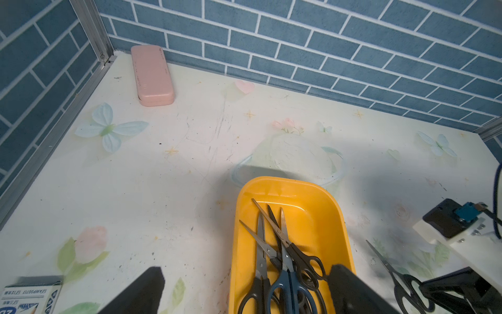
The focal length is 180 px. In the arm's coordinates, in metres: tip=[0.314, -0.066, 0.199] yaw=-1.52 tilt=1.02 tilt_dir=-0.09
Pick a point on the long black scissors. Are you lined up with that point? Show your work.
Long black scissors: pixel (414, 298)
Spot straight below the gripper: (217, 273)
Error right in the image ≈ 0.271 m
Error up in the image ≈ -0.029 m
Image right, in the arm's axes = (cos(yaw), sin(yaw)) = (cos(-1.52), sin(-1.52)) = (0.051, -0.999)
Image up, in the arm's axes = (-sin(yaw), cos(yaw)) = (0.999, 0.051)
Move = error right * image right + error up * image up = 0.271 * (0.051, -0.999) + (-0.029) * (0.999, 0.051) = (-0.015, -0.272) m
Target = tip + move = (0.314, -0.066) + (-0.015, -0.272) = (0.299, -0.338) m
Distance to move = sqrt((-0.015)^2 + (-0.272)^2) = 0.272 m
Lined up (within 0.02 m)? 0.272 >= 0.02, so no
